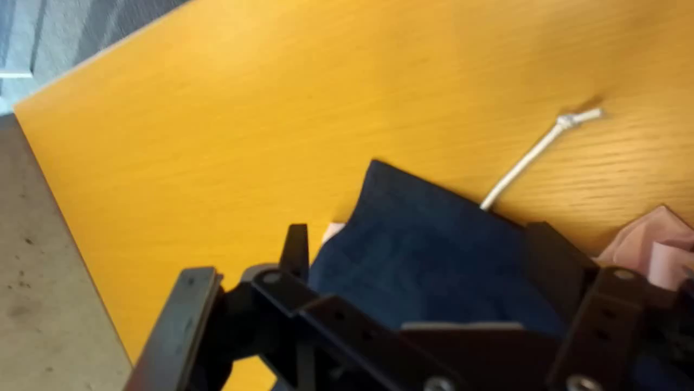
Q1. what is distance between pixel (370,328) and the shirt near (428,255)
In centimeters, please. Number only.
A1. 22.6

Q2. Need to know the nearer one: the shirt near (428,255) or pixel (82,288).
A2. shirt near (428,255)

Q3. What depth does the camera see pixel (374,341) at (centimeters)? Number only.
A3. 8.2

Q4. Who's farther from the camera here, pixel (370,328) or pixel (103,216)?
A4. pixel (103,216)

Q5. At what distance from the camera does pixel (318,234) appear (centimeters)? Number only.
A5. 38.9

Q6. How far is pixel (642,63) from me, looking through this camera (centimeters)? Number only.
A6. 23.3

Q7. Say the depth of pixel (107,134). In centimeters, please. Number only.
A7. 49.6

